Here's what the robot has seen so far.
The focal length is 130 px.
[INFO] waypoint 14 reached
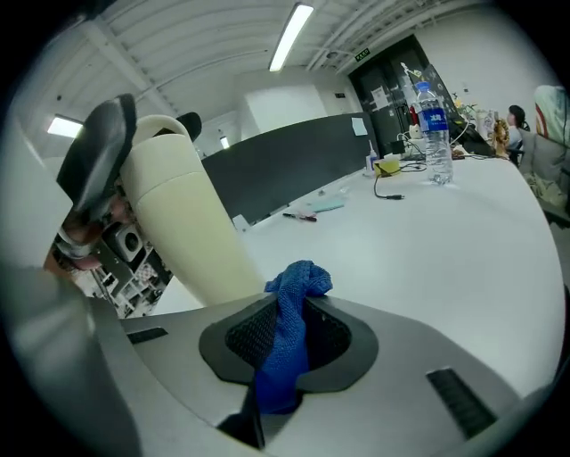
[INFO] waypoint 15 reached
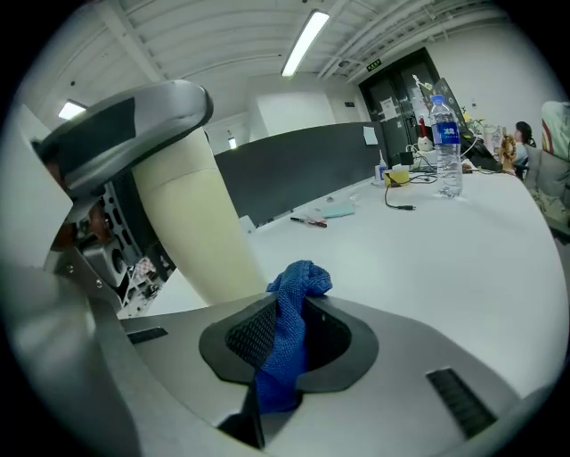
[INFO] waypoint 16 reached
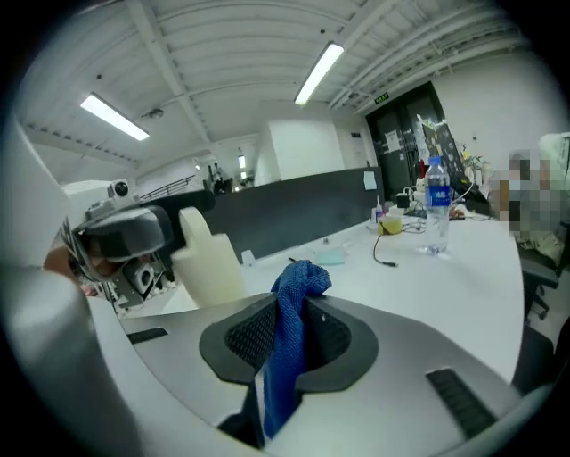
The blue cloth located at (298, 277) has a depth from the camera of 9.7 cm.
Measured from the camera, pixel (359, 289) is 22.7 cm away.
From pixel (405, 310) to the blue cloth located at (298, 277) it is 19.8 cm.
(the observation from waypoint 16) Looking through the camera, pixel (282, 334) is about 8.0 cm away.
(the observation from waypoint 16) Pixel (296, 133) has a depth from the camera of 217.5 cm.
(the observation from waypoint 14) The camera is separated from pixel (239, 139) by 324.9 cm.
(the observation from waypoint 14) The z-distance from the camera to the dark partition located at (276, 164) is 39.4 cm.
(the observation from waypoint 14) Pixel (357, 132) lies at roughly 44.7 cm from the camera.
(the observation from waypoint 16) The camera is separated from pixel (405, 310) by 14.7 cm.
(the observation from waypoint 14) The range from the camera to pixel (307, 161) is 42.4 cm.
